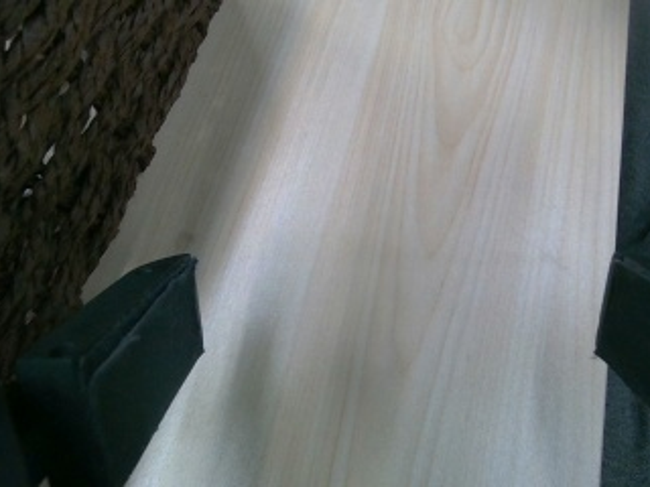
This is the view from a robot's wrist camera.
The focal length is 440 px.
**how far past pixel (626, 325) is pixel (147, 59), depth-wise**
52 millimetres

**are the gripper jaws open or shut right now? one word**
Open

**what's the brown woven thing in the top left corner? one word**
Basket

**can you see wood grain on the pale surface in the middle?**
Yes, grain lines run along the pale surface.

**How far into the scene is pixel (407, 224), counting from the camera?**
155 millimetres

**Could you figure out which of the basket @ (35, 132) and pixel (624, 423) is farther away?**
Pixel (624, 423)

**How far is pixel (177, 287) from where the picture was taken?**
83 millimetres

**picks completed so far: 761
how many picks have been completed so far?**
761 picks

